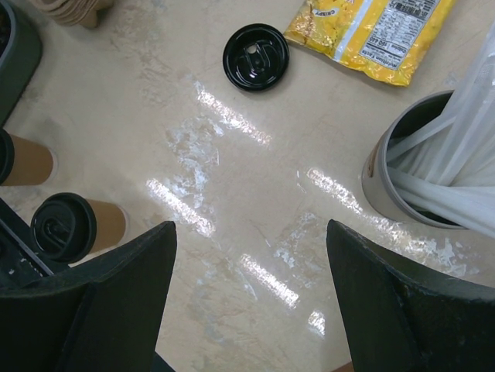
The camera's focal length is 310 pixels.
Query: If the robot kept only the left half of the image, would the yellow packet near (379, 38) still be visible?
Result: no
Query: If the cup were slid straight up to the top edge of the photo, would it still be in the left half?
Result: yes
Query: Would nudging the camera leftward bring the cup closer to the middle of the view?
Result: yes
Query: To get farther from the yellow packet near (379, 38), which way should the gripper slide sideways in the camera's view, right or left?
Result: left
